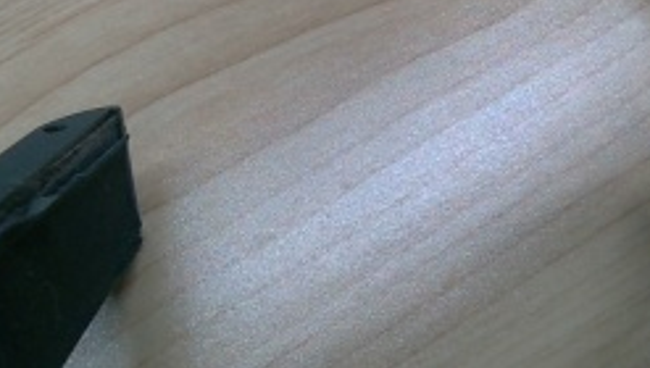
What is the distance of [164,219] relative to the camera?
104mm

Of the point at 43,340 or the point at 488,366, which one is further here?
the point at 488,366

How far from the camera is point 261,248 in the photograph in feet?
0.333

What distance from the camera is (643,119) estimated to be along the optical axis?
106mm

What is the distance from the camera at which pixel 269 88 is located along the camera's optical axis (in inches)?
4.38

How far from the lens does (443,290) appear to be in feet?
0.320

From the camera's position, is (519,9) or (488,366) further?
(519,9)

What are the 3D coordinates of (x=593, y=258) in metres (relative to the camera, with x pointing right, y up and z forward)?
(0.047, -0.013, 0.098)

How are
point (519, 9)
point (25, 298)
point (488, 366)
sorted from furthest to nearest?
point (519, 9) > point (488, 366) > point (25, 298)

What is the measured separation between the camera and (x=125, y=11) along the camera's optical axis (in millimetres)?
118

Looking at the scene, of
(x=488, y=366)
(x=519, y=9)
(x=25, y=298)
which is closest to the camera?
(x=25, y=298)

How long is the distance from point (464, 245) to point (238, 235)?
4.0 cm

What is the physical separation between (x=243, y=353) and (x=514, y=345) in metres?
0.044

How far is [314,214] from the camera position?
10.3 cm

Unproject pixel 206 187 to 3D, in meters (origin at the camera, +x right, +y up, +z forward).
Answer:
(-0.021, -0.001, 0.105)

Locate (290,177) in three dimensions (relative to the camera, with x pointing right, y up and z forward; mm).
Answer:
(-6, 1, 105)

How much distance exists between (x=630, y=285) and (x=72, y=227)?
0.088 meters

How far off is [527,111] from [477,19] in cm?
2.3

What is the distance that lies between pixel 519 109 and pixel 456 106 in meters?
0.012

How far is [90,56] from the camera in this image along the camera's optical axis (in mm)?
115

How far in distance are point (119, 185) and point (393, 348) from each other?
1.97 inches

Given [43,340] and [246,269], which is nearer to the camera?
[43,340]

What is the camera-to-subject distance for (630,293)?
96mm
